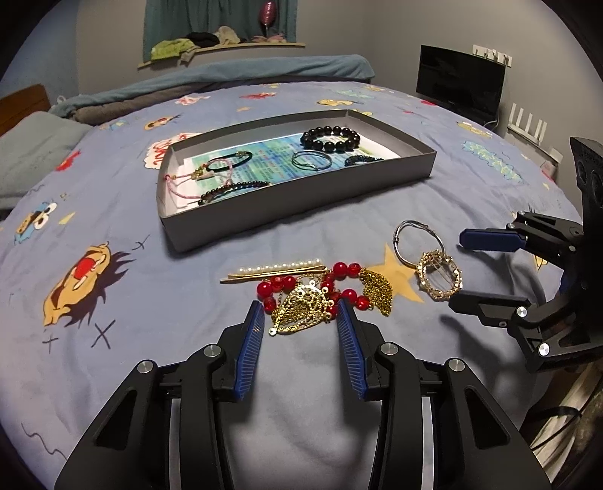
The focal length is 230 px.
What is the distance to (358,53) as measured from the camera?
5.929 ft

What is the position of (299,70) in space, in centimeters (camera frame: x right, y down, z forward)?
(-1.2, -91.5, 93.4)

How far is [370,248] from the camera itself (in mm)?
163

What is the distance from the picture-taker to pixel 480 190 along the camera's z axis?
0.22 metres

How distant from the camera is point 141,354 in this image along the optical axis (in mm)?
95

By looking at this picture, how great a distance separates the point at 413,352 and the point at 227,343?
101mm

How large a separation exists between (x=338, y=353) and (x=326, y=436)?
4.5 cm

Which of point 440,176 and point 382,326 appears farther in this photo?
point 440,176

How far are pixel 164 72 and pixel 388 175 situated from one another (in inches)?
90.24

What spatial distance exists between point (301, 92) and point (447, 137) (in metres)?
0.54

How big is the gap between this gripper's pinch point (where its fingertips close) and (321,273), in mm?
28

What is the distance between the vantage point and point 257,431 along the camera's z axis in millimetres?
82

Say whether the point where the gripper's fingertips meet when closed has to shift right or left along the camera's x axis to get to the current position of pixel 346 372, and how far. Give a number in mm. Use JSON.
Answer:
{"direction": "right", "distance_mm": 23}

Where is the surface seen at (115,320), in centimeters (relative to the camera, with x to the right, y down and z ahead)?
(-11.6, 4.4, 10.5)

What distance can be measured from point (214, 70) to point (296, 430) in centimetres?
125.8

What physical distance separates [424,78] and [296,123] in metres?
1.71

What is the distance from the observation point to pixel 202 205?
0.15m

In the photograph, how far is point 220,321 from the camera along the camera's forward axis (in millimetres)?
120

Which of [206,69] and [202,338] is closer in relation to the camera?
[202,338]

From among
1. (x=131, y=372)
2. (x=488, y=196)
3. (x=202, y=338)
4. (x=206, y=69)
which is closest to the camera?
(x=131, y=372)

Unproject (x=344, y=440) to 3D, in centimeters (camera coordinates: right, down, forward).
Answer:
(2.0, 9.1, 8.1)

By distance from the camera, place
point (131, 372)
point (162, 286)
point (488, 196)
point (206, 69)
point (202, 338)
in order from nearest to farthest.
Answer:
point (131, 372)
point (202, 338)
point (162, 286)
point (488, 196)
point (206, 69)

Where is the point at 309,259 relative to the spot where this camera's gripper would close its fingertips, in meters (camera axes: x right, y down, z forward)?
(0.006, -0.028, 0.025)

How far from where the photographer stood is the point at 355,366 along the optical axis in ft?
0.25

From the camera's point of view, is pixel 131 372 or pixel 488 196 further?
pixel 488 196

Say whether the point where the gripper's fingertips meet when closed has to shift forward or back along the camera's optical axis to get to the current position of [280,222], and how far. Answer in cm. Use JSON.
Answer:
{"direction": "forward", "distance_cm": 5.3}

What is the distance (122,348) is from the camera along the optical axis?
0.309 feet
